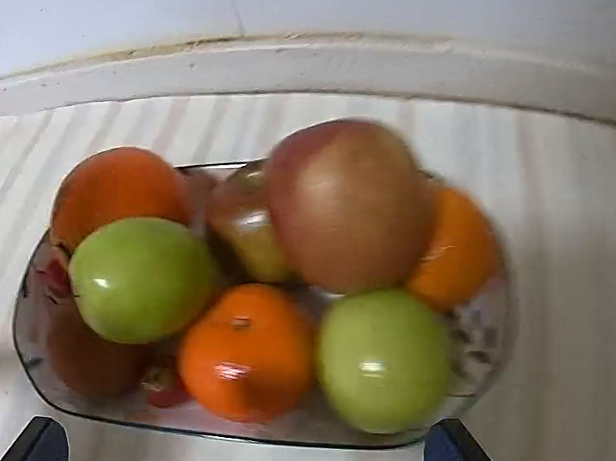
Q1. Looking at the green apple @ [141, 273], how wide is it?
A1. Approx. 54 mm.

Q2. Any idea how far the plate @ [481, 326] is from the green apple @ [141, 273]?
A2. Approx. 146 mm.

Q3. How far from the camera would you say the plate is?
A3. Approx. 194 mm.

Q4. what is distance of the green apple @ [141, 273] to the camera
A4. Approx. 167 mm.

